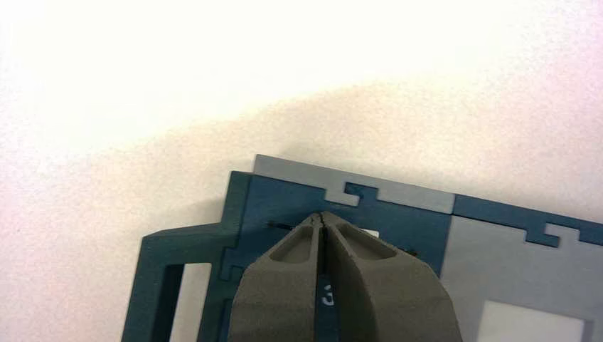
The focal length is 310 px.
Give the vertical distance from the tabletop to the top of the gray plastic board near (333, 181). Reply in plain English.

It reaches 8.7cm.

